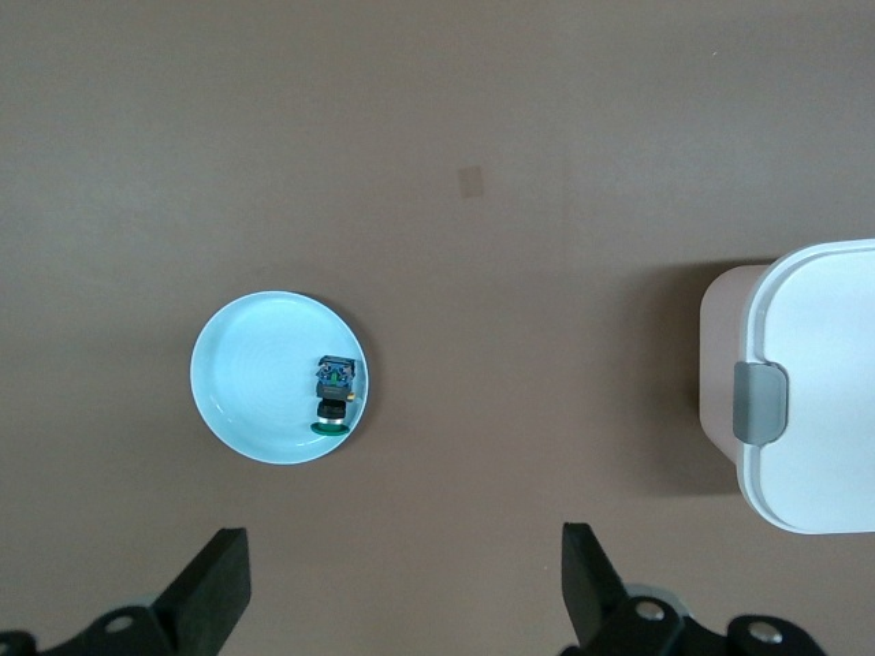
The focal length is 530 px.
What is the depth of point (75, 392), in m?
0.569
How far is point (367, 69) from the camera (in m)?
0.511
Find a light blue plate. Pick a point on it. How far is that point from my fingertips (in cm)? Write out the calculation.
Where the fingertips would meet: pixel (408, 534), depth ≈ 16.4 cm
Light blue plate: pixel (260, 349), depth ≈ 55.6 cm
Forward = object depth − fingertip depth = 55.6 − 16.4 = 39.2 cm
Right of the fingertips ≈ -18.0 cm
Down from the fingertips ≈ -4.6 cm
Straight-line distance = √(forward² + right² + down²) = √(39.2² + (-18.0)² + (-4.6)²) = 43.4 cm
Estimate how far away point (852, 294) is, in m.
0.395
